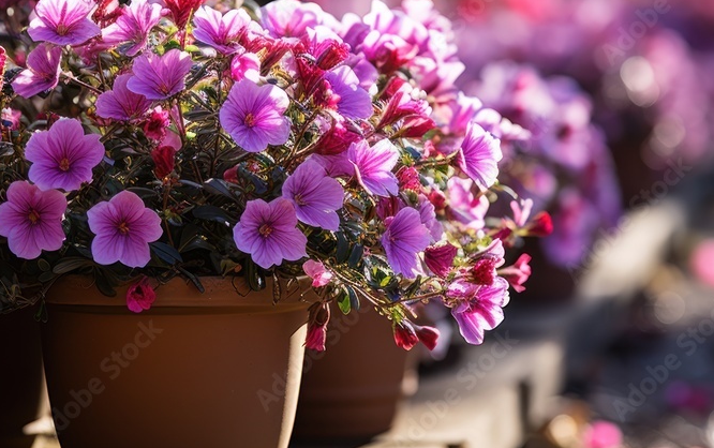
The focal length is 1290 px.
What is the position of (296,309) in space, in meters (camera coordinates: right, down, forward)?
(-0.07, 0.10, 1.53)

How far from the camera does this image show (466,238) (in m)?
1.67

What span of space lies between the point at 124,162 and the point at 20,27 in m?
0.33

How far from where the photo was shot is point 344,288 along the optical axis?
1.44 meters

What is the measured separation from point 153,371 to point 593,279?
2.69m

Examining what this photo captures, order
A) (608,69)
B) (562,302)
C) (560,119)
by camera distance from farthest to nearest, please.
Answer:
(608,69), (562,302), (560,119)

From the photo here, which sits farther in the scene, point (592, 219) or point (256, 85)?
point (592, 219)

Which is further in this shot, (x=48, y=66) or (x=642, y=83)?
(x=642, y=83)

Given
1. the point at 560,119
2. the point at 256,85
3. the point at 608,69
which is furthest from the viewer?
the point at 608,69

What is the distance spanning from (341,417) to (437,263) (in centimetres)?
62

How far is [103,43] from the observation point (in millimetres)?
1442

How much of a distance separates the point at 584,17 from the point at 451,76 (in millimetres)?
3750

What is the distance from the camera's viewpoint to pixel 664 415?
353 centimetres

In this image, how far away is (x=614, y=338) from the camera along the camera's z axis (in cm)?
434

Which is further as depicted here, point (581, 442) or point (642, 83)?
point (642, 83)

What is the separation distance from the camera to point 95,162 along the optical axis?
1342 mm

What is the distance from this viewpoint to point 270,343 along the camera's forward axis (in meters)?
1.52

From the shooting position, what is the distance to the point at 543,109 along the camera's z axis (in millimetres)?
2689

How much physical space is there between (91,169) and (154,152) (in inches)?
2.9

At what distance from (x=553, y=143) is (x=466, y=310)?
1.39 m

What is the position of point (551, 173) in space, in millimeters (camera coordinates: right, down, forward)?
(452, -118, 2991)

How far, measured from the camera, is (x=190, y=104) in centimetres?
148

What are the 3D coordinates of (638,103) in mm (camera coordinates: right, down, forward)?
(1013, -434, 4631)
